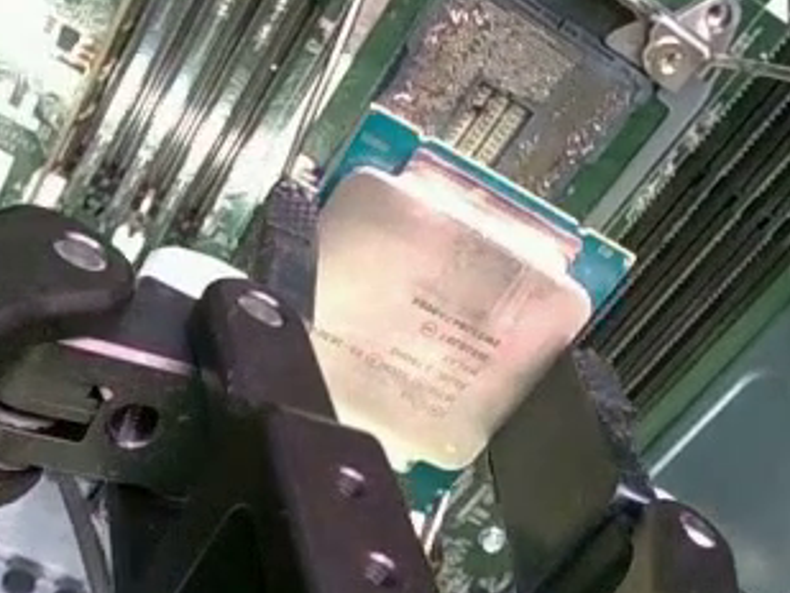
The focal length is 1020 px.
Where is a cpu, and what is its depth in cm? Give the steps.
Position in the image: (446, 313)
Endpoints: (320, 211), (529, 387)
Span in pixels = sqrt((529 - 320)^2 + (387 - 211)^2) = 273 px
True span ≈ 4.2 cm
Distance from the camera = focal length * true span / span in pixels = 1020 * 4.2 / 273 = 15.7 cm
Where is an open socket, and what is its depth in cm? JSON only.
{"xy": [515, 62], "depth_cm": 21.8}
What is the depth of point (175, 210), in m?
0.24
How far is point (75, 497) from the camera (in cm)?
26.6
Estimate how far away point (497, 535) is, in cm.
29.7
